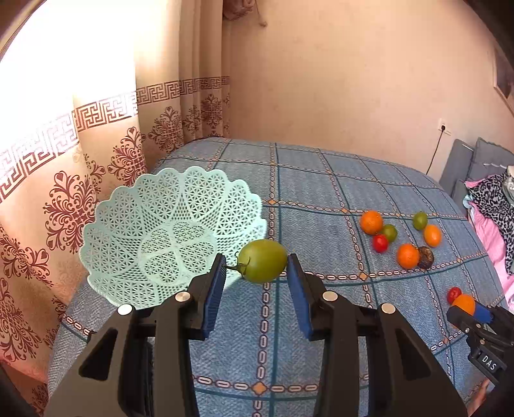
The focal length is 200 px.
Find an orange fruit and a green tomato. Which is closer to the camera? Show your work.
Orange fruit: at (372, 222), depth: about 26.2 cm
Green tomato: at (261, 261), depth: about 10.9 cm
Comparison: 10.9 < 26.2
Closer: green tomato
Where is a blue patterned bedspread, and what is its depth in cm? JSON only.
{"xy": [256, 367], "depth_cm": 13.5}
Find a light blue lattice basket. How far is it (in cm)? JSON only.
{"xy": [159, 232], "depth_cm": 24.7}
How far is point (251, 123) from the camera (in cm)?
107.4
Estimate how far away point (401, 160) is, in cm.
106.8
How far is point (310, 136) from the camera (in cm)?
108.4
